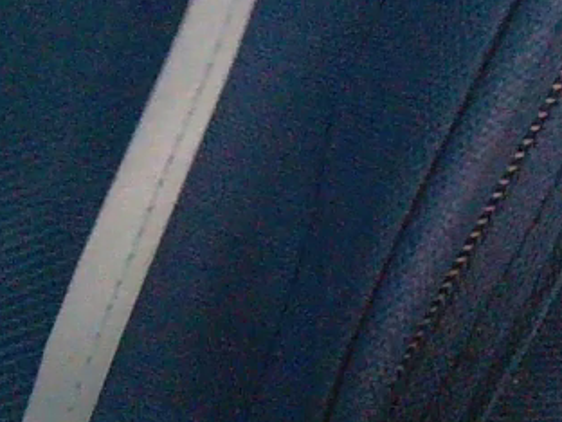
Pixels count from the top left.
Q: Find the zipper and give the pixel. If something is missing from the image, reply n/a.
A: <553, 96>
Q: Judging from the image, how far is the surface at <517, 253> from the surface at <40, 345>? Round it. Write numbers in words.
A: Eight centimetres
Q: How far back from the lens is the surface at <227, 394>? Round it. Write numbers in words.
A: Twelve centimetres
